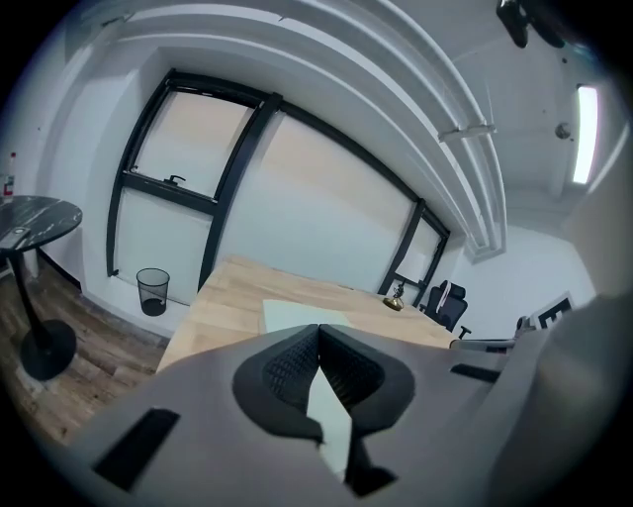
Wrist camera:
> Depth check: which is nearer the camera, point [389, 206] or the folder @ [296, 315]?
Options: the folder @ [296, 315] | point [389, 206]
the folder @ [296, 315]
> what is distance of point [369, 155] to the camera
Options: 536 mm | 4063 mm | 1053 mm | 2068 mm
1053 mm
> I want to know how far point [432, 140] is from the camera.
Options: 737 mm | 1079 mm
737 mm
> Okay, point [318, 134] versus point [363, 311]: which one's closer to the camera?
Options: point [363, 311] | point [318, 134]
point [363, 311]
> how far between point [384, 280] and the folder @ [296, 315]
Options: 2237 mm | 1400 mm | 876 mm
1400 mm
